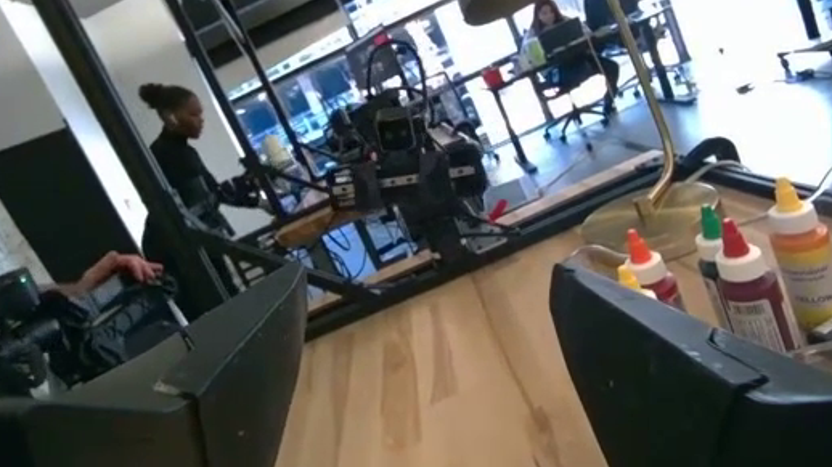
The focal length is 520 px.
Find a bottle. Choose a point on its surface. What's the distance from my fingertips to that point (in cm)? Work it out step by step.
Where the fingertips would meet: at (442, 293), depth ≈ 10.9 cm
Bottle: at (802, 244), depth ≈ 36.6 cm
Ahead = object depth - fingertip depth = 36.6 - 10.9 = 25.7 cm
Right of the fingertips ≈ 28.0 cm
Down from the fingertips ≈ 1.0 cm
Straight-line distance = sqrt(ahead^2 + right^2 + down^2) = sqrt(25.7^2 + 28.0^2 + 1.0^2) = 38.0 cm
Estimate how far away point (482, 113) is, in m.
4.28
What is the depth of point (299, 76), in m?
4.15
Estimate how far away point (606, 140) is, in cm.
371.2
